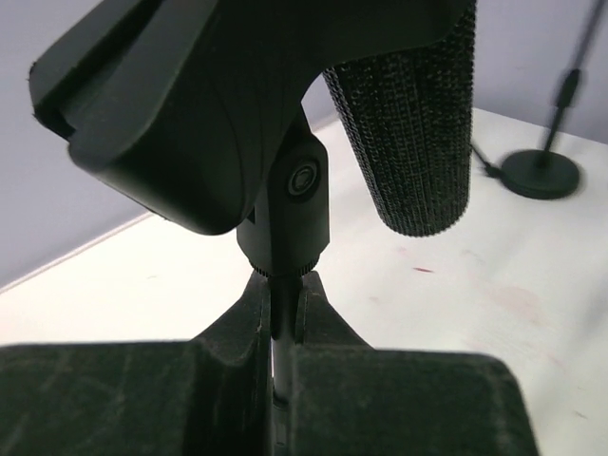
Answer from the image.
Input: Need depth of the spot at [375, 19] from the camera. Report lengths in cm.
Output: 7.6 cm
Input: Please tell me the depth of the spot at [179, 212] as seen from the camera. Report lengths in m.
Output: 0.065 m
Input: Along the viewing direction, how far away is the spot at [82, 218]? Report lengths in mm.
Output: 522 mm
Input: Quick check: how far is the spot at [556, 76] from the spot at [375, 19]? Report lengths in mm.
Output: 708 mm
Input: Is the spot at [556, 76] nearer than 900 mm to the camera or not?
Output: yes
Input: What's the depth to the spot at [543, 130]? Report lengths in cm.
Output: 62.1 cm
